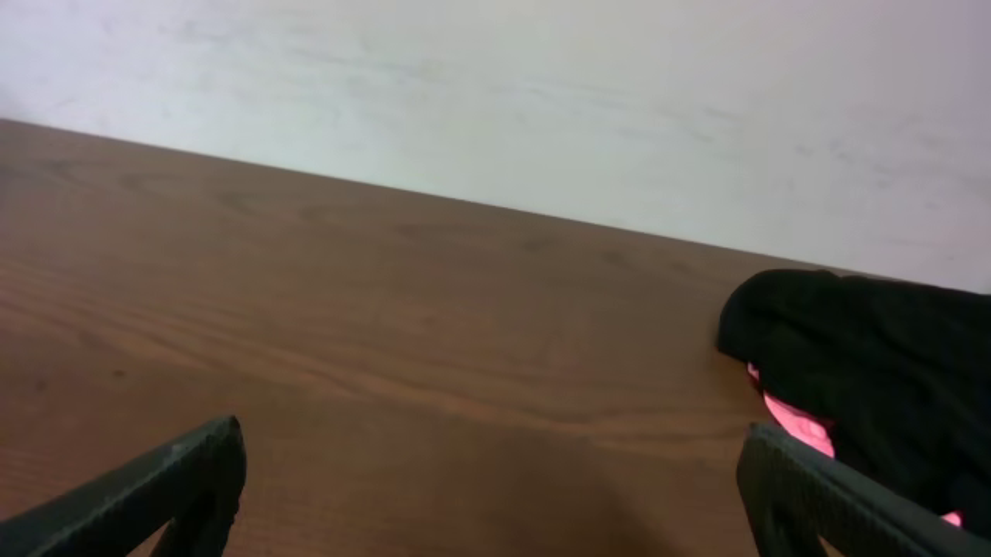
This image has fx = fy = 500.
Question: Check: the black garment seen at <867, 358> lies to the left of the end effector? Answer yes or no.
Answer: no

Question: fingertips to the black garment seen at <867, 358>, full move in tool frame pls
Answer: 27.5 centimeters to the right, then 13.5 centimeters down, then 23.8 centimeters forward

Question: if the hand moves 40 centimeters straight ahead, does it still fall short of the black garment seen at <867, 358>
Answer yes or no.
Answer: no

